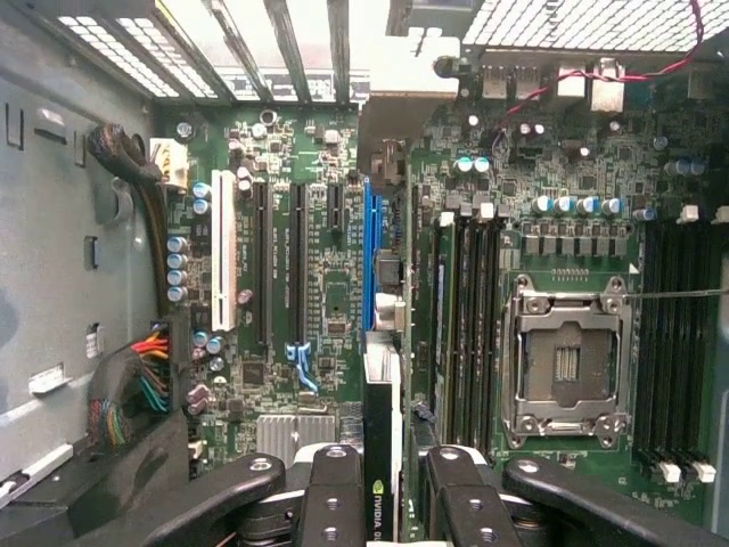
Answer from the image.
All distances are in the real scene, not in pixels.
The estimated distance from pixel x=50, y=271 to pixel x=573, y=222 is twenty-six centimetres.
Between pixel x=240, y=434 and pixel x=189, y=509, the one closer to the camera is pixel x=189, y=509.
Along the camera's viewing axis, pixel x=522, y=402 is twenty-six centimetres out.
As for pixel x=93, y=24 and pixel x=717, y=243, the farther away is pixel x=717, y=243.
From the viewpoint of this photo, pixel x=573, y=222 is twenty-six centimetres away.
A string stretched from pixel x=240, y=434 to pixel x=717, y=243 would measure thirty centimetres.
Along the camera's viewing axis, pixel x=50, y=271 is seventeen centimetres out.
